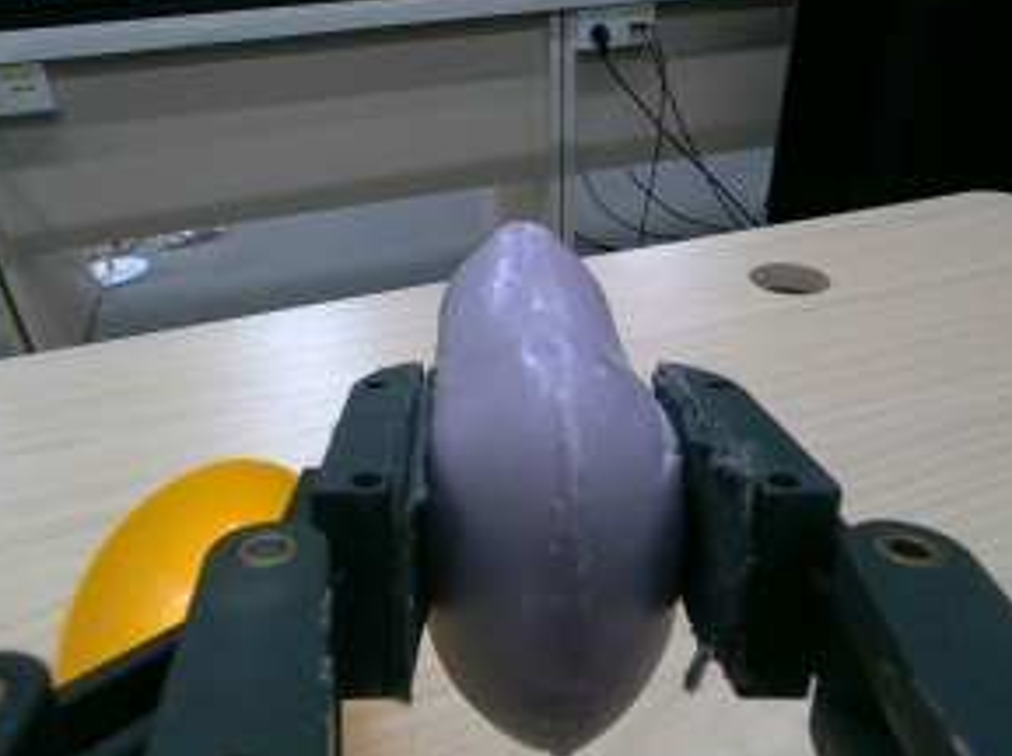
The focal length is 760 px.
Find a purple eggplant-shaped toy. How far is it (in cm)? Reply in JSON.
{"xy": [551, 491], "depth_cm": 7.7}
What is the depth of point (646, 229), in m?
2.140
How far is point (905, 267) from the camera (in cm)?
50.6
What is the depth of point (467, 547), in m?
0.081
